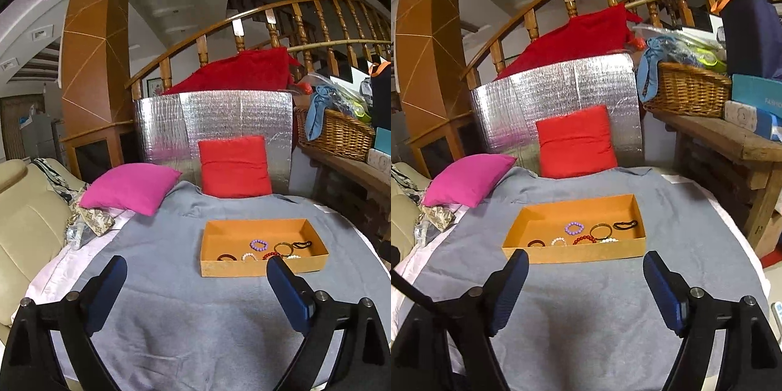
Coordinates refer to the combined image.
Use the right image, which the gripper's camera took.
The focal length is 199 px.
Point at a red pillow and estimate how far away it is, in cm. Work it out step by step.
Location: (575, 141)
Edge pixels: (539, 150), (611, 136)
Size in the image = √((611 - 539)² + (150 - 136)²) = 73 px
True size ≈ 39.8 cm
Depth = focal length × true size / size in the image = 199 × 39.8 / 73 = 108.5 cm
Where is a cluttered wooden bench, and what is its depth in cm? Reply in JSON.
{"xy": [742, 139], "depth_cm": 36.8}
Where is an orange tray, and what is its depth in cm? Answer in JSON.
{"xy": [581, 255], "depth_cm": 46.2}
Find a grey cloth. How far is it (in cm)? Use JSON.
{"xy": [581, 320], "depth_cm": 34.2}
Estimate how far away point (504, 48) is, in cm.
94.2
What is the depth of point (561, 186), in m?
0.86
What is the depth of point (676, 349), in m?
0.25
